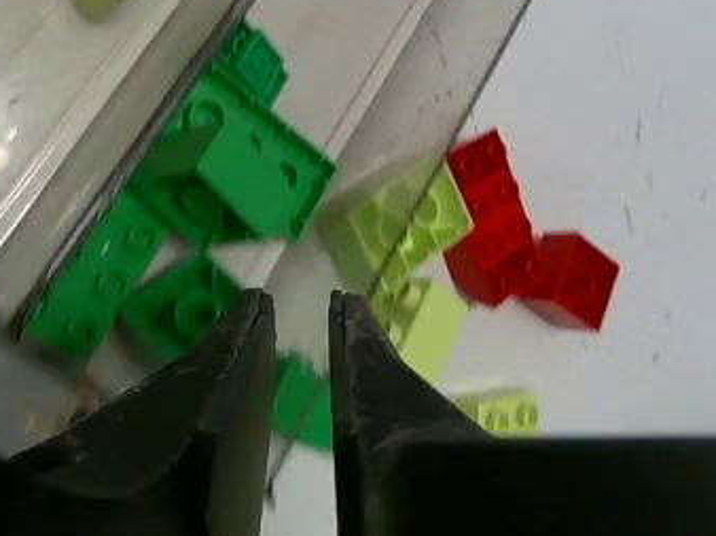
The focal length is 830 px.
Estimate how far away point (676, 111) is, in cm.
41.8
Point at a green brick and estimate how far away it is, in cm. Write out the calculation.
Pixel: (299, 401)
Edge pixels: (300, 441), (309, 361)
Apparent span = √((309 - 300)² + (441 - 361)²) = 81 px
Actual span ≈ 2.4 cm
Depth = focal length · actual span / apparent span = 830 · 2.4 / 81 = 24.6 cm
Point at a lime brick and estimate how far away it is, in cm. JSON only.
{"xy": [496, 412], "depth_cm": 9.0}
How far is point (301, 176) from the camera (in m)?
0.28
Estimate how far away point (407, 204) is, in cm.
25.0
